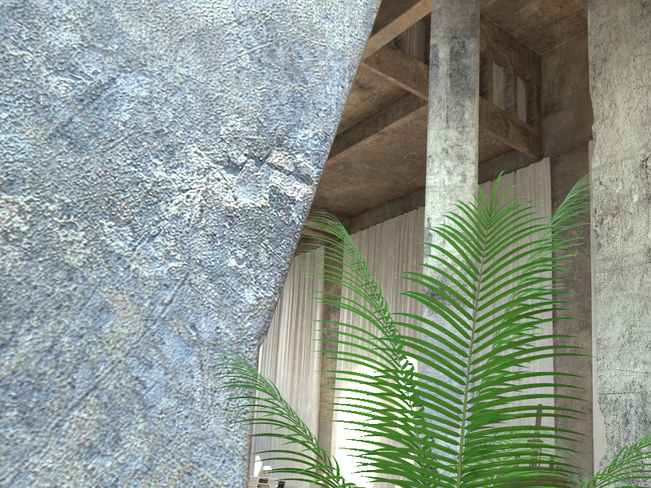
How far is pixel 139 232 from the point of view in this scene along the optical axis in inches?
49.5

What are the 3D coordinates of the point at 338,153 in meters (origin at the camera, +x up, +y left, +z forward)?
(2.17, -0.32, 15.79)

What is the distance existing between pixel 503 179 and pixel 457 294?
15.9m

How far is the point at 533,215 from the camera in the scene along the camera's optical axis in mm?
14781

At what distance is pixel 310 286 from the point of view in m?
21.7

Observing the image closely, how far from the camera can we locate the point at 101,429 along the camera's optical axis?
112 cm

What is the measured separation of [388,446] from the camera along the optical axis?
72 centimetres

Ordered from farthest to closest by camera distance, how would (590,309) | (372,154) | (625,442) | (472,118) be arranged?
1. (372,154)
2. (590,309)
3. (472,118)
4. (625,442)

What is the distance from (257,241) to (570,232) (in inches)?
544

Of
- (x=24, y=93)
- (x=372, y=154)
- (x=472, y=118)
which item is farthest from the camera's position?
(x=372, y=154)

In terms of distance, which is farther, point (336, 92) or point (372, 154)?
point (372, 154)

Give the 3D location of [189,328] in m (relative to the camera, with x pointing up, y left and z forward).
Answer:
(-0.17, 0.27, 1.27)

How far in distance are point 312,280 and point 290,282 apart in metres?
1.40

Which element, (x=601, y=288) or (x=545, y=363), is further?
(x=545, y=363)

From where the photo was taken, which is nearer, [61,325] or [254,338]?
[61,325]

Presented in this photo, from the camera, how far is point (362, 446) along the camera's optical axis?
686 inches

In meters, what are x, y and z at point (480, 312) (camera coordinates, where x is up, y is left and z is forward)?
(-1.68, -3.79, 15.33)

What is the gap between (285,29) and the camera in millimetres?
1608

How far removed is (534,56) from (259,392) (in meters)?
14.2

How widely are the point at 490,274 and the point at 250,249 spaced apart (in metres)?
0.85

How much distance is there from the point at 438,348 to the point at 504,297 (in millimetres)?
14777

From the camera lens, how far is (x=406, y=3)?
6301mm

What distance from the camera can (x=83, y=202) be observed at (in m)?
1.21
